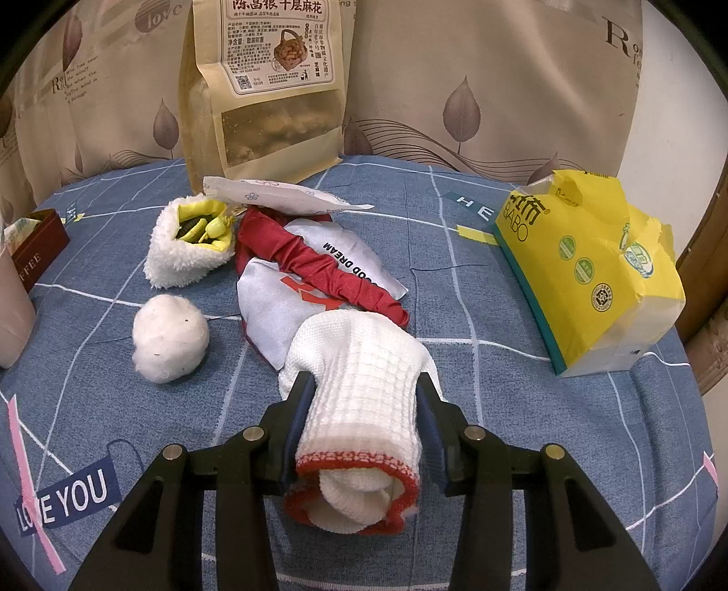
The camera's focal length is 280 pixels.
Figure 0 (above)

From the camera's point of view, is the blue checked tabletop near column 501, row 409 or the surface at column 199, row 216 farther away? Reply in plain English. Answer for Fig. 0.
Out of the surface at column 199, row 216 and the blue checked tabletop near column 501, row 409, the one further from the camera is the surface at column 199, row 216.
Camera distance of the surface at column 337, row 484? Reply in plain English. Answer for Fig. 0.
Relative to the camera, the surface at column 337, row 484 sits at a depth of 65 mm.
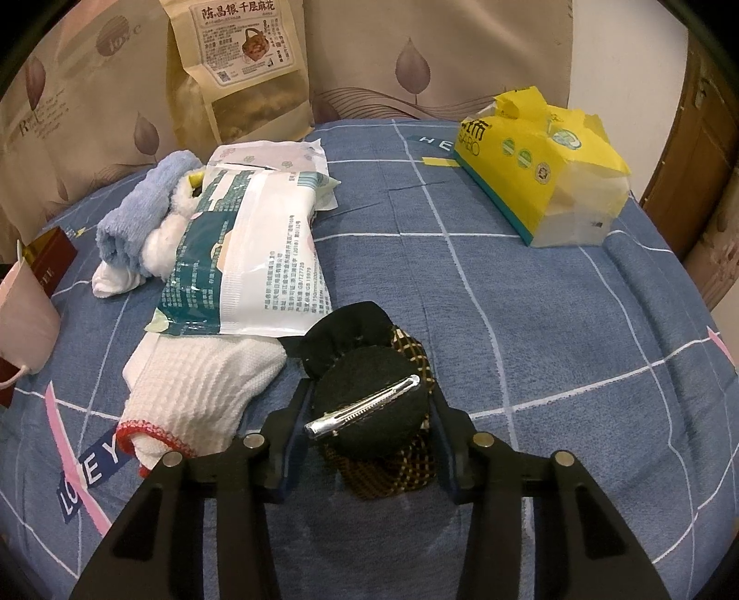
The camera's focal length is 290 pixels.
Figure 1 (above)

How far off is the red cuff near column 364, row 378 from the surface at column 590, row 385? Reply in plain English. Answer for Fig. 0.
From the surface at column 590, row 385 to the red cuff near column 364, row 378 it is 160 mm.
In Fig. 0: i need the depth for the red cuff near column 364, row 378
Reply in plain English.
From where the picture was taken, the red cuff near column 364, row 378 is about 91 mm away.
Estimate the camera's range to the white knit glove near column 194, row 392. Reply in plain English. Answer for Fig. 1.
Along the camera's viewing axis, the white knit glove near column 194, row 392 is 92 mm out.
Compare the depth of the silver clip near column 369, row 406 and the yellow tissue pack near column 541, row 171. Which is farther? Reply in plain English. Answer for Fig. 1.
Between the silver clip near column 369, row 406 and the yellow tissue pack near column 541, row 171, the object deeper in the scene is the yellow tissue pack.
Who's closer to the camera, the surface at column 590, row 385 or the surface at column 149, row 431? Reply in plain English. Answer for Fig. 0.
The surface at column 590, row 385 and the surface at column 149, row 431 differ in depth, and the closer of them is the surface at column 149, row 431.
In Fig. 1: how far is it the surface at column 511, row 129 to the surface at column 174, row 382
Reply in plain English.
The distance separating the surface at column 511, row 129 and the surface at column 174, row 382 is roughly 263 mm.
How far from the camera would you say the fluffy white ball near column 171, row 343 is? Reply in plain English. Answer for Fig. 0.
The camera sees the fluffy white ball near column 171, row 343 at a depth of 104 mm.
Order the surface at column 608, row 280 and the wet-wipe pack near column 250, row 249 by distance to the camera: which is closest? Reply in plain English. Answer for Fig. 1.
Checking the surface at column 608, row 280 against the wet-wipe pack near column 250, row 249, the one with less depth is the wet-wipe pack near column 250, row 249.
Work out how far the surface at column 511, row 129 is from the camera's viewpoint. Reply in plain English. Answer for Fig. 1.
The surface at column 511, row 129 appears at a camera distance of 167 mm.
